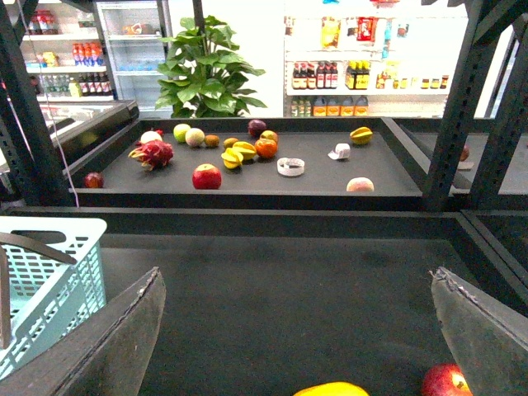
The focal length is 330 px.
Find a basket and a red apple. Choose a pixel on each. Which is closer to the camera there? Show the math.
Basket: pixel (54, 294), depth ~ 45.4 cm
Red apple: pixel (206, 175), depth ~ 103.2 cm
Depths: 45.4 < 103.2
Closer to the camera: basket
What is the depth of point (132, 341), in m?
0.08
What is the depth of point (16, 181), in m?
0.84
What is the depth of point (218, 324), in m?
0.62
